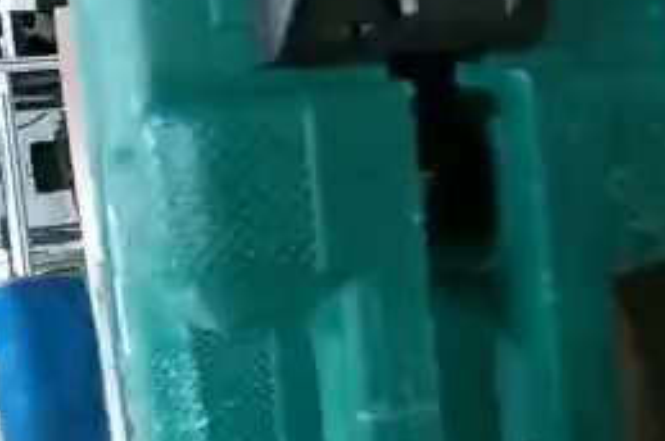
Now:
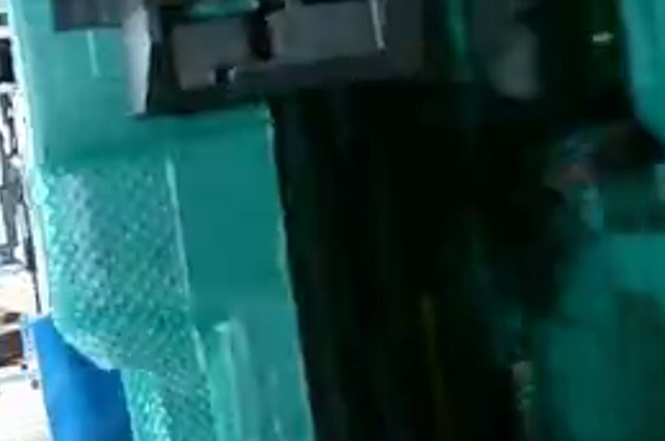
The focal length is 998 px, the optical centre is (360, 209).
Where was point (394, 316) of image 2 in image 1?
hidden
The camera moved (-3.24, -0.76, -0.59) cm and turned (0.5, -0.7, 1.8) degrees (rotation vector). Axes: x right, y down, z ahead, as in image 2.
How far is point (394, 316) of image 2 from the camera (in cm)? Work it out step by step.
Match in image 1: hidden, so can't triangulate
Estimated depth ≈ 21.0 cm
